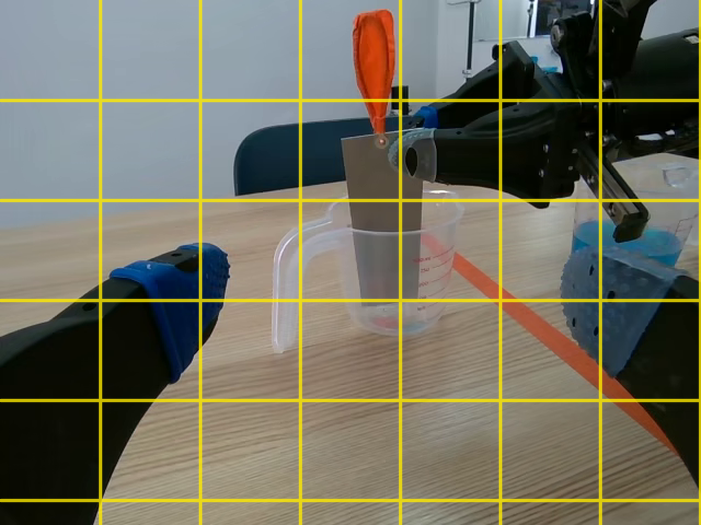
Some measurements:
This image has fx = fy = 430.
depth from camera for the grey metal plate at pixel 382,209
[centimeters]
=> 24.8 cm
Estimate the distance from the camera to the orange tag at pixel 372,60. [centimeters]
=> 17.6 cm
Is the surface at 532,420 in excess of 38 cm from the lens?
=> no
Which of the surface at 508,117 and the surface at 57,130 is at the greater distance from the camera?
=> the surface at 57,130
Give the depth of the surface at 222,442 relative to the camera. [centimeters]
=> 23.1 cm
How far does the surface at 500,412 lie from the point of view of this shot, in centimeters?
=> 24.1 cm
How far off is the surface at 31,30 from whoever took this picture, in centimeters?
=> 81.3 cm
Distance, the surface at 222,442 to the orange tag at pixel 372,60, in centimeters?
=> 20.3 cm
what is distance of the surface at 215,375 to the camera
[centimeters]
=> 28.0 cm
